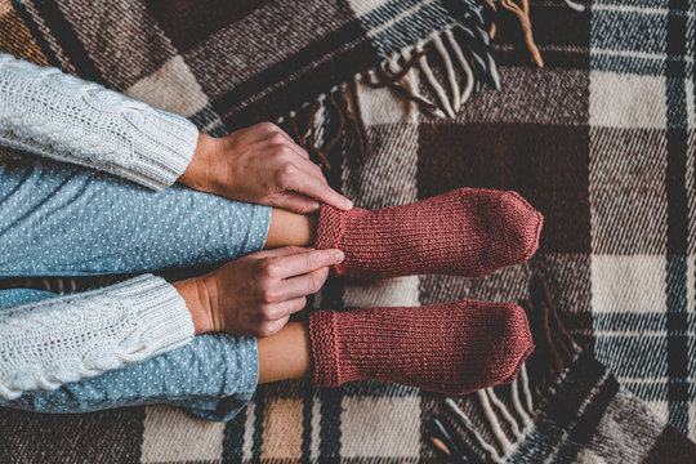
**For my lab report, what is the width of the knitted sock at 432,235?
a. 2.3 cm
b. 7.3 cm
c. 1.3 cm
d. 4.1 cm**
b

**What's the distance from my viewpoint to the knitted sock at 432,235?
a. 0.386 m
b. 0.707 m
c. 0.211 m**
b

